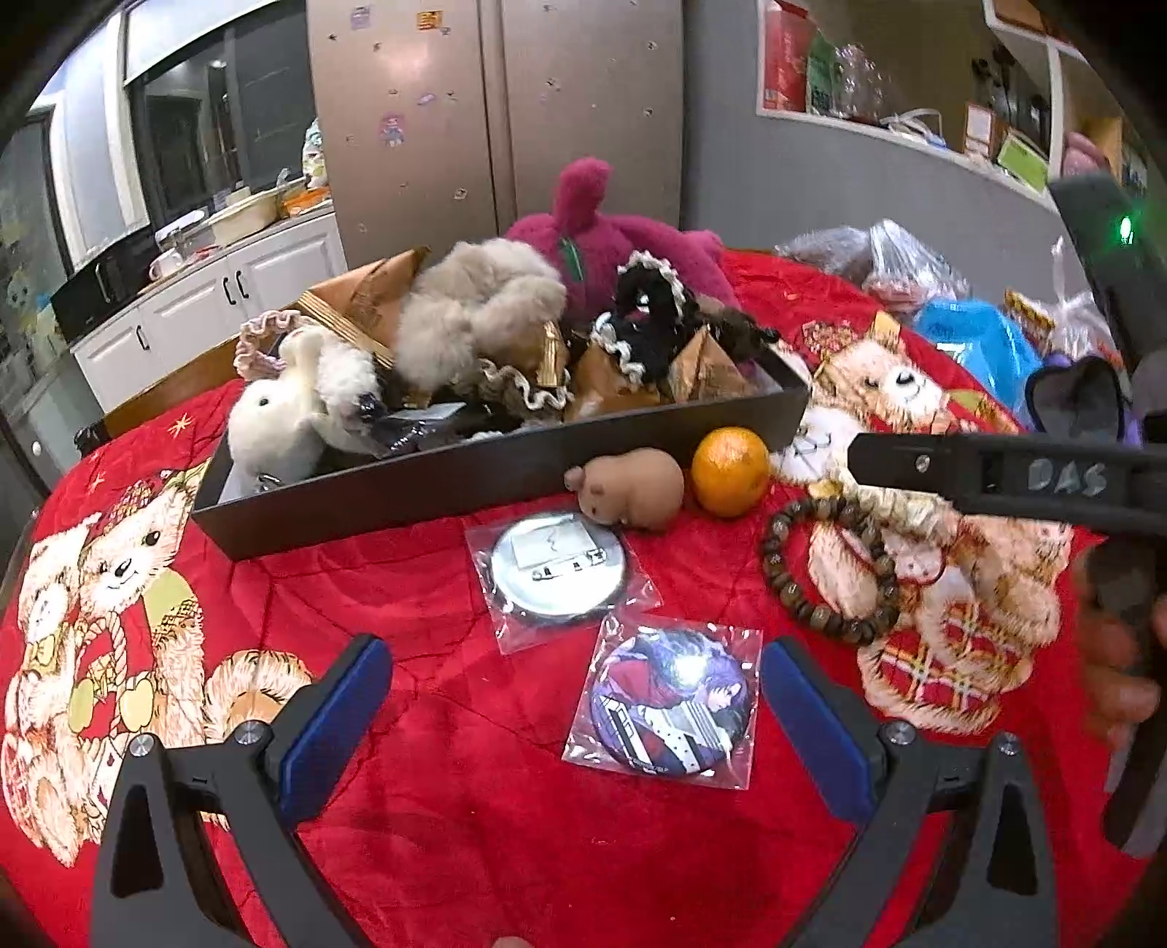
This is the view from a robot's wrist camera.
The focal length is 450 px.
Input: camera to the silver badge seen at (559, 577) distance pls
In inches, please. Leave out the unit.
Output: 6.8
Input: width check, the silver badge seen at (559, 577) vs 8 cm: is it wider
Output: no
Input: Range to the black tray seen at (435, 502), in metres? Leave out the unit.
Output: 0.192
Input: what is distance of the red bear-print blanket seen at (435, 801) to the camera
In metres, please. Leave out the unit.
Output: 0.119
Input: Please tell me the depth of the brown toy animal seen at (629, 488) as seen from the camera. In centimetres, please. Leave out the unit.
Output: 17.5
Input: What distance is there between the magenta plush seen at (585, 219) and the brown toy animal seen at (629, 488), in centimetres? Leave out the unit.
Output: 16.9
